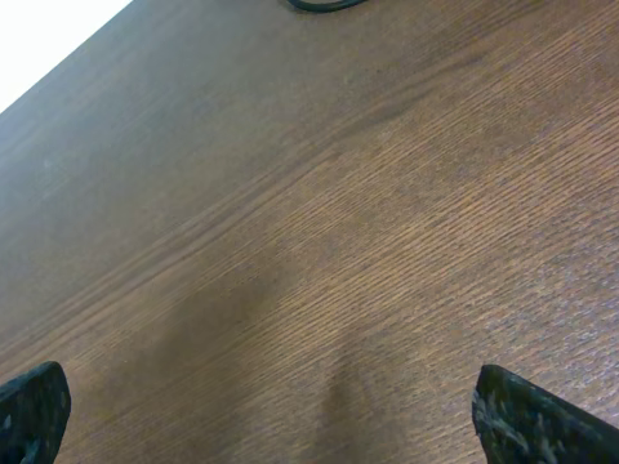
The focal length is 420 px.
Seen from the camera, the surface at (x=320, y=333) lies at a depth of 20.5 centimeters.
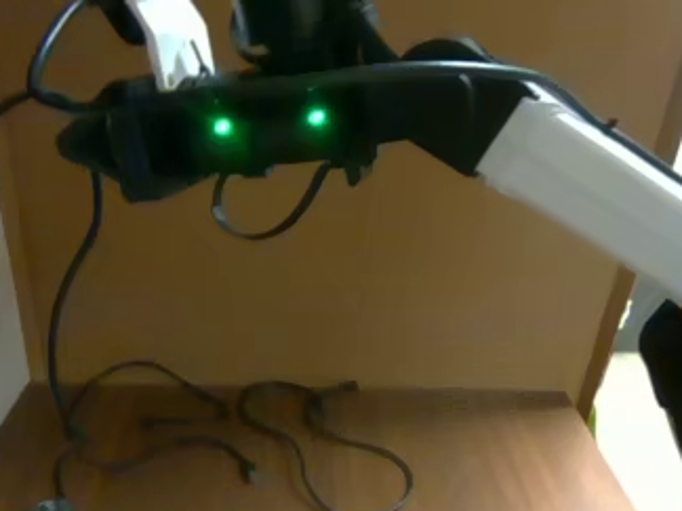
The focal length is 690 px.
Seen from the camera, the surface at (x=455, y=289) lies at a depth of 97.1 centimeters.
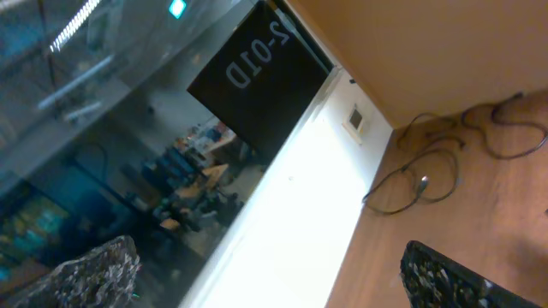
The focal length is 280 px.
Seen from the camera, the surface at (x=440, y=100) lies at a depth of 105.6 centimeters.
